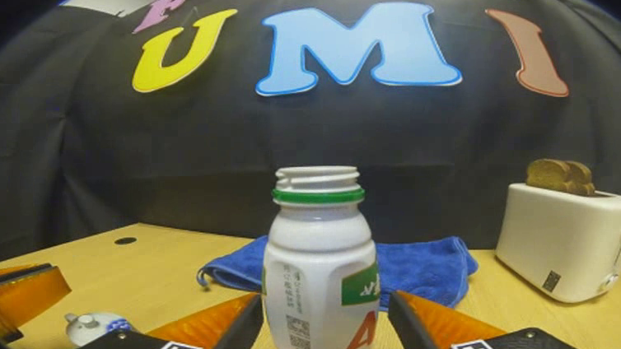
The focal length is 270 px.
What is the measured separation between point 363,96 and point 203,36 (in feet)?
1.491

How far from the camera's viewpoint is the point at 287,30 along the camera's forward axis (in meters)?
0.489

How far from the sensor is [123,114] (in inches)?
24.62

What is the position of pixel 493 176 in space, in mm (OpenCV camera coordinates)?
(297, -11, 373)

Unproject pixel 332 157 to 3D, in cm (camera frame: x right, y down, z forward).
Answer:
(3.7, -3.4, 46.3)

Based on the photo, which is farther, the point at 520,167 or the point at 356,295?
the point at 520,167

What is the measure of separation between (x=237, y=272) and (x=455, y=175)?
36.1cm

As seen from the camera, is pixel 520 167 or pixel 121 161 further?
pixel 121 161

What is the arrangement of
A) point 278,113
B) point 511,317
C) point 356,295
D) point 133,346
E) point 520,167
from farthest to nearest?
1. point 278,113
2. point 520,167
3. point 511,317
4. point 356,295
5. point 133,346

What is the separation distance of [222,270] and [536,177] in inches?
16.44

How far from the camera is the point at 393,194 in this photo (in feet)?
1.416

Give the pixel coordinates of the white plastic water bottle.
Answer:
[320,278]

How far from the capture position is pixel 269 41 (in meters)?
0.501

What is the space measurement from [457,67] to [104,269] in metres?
0.706

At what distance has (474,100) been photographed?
1.241 feet

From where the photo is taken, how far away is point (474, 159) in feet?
1.260

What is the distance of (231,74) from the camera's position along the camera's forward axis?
53.2 centimetres

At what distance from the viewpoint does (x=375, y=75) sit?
0.432 meters
